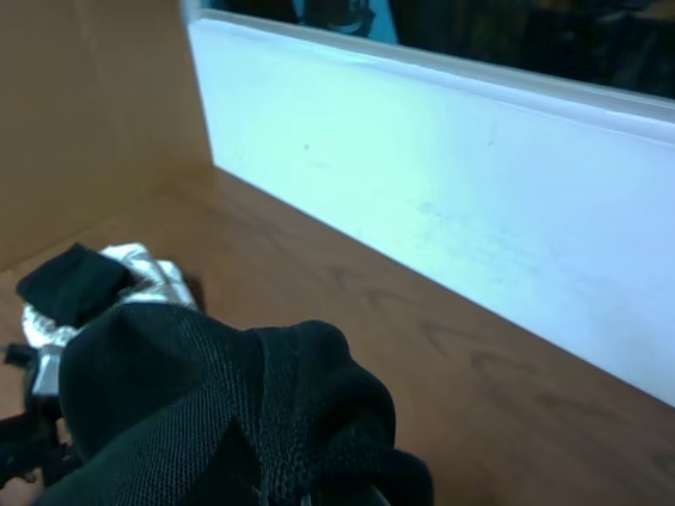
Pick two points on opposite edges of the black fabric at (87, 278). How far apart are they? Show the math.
Real size: about 12.9 cm
Edges: (38, 311), (114, 261)
Apparent size = sqrt((114 - 38)^2 + (311 - 261)^2) = 91 px
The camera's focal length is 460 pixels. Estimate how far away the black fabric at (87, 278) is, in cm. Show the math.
Depth = focal length * real size / apparent size = 460 * 12.9 / 91 = 65.2 cm
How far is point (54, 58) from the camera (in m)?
0.849
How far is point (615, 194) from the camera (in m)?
0.544
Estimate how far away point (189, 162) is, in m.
1.165
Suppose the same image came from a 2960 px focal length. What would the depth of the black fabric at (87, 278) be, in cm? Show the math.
Depth = focal length * real size / apparent size = 2960 * 12.9 / 91 = 419.6 cm
